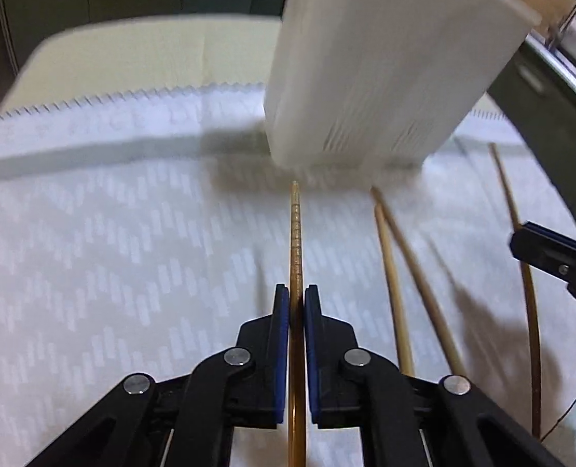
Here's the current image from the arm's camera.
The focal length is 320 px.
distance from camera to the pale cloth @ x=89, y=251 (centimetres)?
15.3 centimetres

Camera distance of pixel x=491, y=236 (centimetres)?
22.9 centimetres

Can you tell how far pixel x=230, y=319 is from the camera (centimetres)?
15.5 centimetres

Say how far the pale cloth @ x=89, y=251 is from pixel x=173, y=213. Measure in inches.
2.1 inches

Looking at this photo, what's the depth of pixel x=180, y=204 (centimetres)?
18.0 centimetres

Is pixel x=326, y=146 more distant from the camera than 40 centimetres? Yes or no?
no

